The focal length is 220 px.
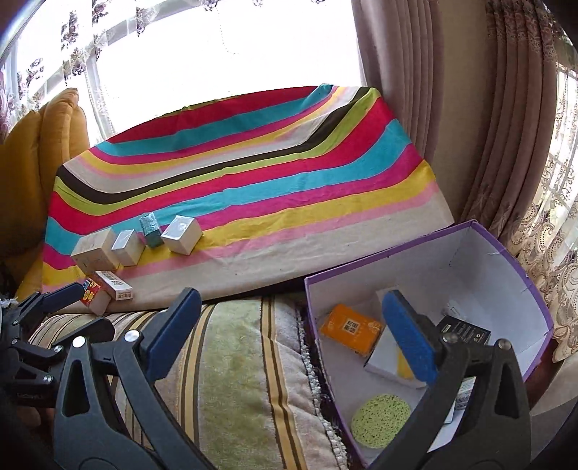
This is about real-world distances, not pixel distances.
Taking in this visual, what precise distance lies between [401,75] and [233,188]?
44.4cm

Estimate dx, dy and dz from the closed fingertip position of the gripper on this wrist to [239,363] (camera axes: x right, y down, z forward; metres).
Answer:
(-0.043, 0.072, 0.017)

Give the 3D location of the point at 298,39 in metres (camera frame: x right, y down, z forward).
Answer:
(0.020, -0.592, 0.526)

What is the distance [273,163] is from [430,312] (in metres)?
0.424

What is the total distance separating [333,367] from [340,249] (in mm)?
161

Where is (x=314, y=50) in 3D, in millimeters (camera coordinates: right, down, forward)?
(73, -571, 559)

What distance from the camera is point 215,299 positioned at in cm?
24.7

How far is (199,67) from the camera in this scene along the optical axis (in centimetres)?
54.6

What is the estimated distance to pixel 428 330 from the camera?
0.069 m

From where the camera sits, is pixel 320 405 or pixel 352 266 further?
pixel 352 266

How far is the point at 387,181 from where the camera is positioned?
37.8 cm

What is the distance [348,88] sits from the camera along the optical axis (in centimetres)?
50.5

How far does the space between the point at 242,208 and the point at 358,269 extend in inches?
8.07

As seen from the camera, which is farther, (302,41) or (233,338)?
(302,41)

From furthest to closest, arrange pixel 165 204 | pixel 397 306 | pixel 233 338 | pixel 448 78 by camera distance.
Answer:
pixel 448 78
pixel 165 204
pixel 233 338
pixel 397 306

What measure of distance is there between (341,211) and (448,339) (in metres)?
0.275

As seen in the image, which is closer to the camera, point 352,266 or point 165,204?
point 352,266

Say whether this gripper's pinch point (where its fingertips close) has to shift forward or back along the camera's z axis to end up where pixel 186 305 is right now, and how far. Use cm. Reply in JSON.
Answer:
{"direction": "back", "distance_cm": 3.8}

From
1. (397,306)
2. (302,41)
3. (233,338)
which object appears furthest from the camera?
(302,41)

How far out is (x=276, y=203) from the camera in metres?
0.360

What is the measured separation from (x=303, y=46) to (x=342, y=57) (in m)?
0.139

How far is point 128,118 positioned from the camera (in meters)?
0.584

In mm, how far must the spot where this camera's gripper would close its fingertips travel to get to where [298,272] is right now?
125

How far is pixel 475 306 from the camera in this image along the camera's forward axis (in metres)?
0.266

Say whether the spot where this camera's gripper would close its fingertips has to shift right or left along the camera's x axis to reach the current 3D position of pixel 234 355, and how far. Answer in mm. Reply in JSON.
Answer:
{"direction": "left", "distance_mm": 48}

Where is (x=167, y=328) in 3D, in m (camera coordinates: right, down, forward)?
(-0.050, 0.041, 0.072)

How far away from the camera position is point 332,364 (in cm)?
25.3
